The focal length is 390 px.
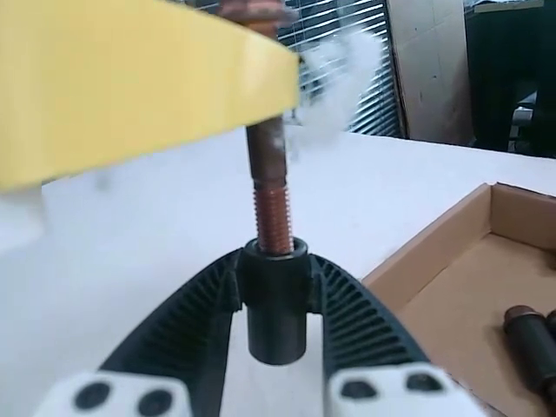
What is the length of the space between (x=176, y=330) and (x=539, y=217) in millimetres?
272

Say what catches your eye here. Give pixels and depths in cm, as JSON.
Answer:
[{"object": "dark sleeve", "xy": [275, 304], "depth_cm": 11.9}]

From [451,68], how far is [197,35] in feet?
5.98

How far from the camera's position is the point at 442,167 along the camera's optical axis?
42.9 cm

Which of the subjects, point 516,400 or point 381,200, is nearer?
point 516,400

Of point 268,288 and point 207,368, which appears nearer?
point 207,368

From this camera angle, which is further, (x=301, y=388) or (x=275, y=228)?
(x=301, y=388)

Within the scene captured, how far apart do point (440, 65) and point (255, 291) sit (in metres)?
1.72

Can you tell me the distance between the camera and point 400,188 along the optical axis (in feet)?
1.32

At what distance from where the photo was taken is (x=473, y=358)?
0.720 feet

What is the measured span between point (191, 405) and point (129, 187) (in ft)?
1.54

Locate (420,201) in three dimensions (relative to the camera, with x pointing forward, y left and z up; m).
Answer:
(0.376, -0.131, 0.007)

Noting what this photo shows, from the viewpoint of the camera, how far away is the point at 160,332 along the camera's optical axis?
92 mm

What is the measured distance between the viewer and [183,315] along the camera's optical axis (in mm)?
98

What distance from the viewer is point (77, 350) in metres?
0.27

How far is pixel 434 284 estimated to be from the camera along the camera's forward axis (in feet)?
0.89

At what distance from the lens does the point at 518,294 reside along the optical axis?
0.26 m

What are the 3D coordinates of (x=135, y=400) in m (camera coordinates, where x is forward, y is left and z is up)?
(0.069, 0.026, -0.033)
